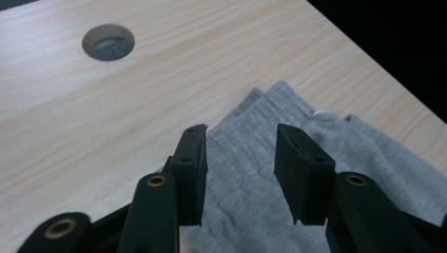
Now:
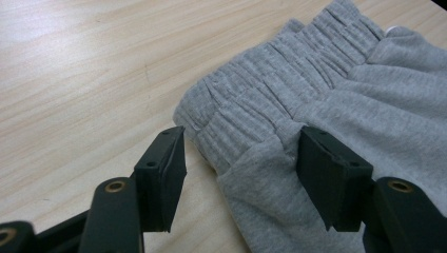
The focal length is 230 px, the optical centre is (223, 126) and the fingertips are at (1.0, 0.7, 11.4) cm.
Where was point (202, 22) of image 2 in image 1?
[180, 86]
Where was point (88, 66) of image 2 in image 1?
[83, 133]
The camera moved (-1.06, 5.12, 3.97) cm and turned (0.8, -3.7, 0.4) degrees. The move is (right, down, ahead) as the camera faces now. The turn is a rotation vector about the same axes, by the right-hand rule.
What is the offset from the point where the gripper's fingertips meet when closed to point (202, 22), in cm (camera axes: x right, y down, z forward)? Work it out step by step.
Same point in image 1: (180, 86)
Lens distortion: small
With the camera's turn undone = (180, 86) rotated by (-0.8, 3.7, -0.4) degrees = (195, 90)
Disparity in y = 90 - 22 = 68 px
Pixels from centre = 90 - 126 = -36 px
Depth = (focal length * move down - pixels from centre * move ahead) / disparity = (230 * 5.12 - (-36) * 3.97) / 68 = (1177.6 - (-142.92)) / 68 = 1320.52 / 68 = 19.4 cm
Right of the camera = (x - centre x) * depth / focal length = (202 - 223) * 19.4 / 230 = -1.8 cm
Down from the camera = (y - centre y) * depth / focal length = (22 - 126) * 19.4 / 230 = -8.8 cm
From the fingertips = (right, down, depth) - fingertips = (-1.8, -8.8, 19.4) - (1.0, 0.7, 11.4) = (-2.8, -9.5, 8.0) cm
Between the fingers? no
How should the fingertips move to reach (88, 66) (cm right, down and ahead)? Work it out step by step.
Same point in image 1: (83, 133)
Lens distortion: small
With the camera's turn undone = (83, 133) rotated by (-0.8, 3.7, -0.4) degrees = (103, 137)
Disparity in y = 137 - 66 = 71 px
Pixels from centre = 137 - 126 = 11 px
Depth = (focal length * move down - pixels from centre * move ahead) / disparity = (230 * 5.12 - 11 * 3.97) / 71 = (1177.6 - 43.67) / 71 = 1133.93 / 71 = 16.0 cm
Right of the camera = (x - centre x) * depth / focal length = (88 - 223) * 16.0 / 230 = -9.4 cm
Down from the camera = (y - centre y) * depth / focal length = (66 - 126) * 16.0 / 230 = -4.2 cm
From the fingertips = (right, down, depth) - fingertips = (-9.4, -4.2, 16.0) - (1.0, 0.7, 11.4) = (-10.4, -4.9, 4.6) cm
Between the fingers? no
